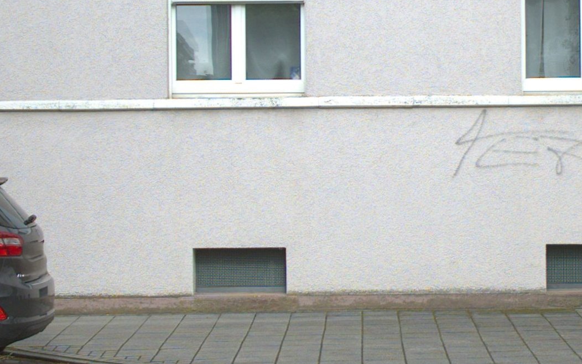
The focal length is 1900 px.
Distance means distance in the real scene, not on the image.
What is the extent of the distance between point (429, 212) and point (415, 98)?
0.97 m

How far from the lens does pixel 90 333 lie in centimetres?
1513

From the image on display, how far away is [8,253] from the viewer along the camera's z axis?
41.2 feet

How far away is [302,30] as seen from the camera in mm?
16542

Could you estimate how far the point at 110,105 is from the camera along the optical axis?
53.5ft

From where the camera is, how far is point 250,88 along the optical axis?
16448mm

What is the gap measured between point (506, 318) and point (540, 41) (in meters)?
2.53

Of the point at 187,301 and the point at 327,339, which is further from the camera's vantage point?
the point at 187,301

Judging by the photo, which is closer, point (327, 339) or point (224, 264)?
point (327, 339)

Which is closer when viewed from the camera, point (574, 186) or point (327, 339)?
point (327, 339)

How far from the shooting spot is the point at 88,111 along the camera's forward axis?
53.5 feet

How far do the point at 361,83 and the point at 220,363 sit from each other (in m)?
3.71

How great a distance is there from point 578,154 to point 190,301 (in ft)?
11.6

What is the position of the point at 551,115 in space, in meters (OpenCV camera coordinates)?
(2.23, -0.56, 16.16)

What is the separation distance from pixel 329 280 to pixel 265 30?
2.25 meters

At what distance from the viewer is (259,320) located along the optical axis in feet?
51.8

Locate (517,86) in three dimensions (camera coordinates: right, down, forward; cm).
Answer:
(194, -82, 1616)

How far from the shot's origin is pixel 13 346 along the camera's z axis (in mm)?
12335

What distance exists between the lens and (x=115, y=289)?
1635 centimetres

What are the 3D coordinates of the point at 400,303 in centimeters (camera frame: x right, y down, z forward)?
(93, 103, 1621)

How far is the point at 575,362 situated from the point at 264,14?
5.14m
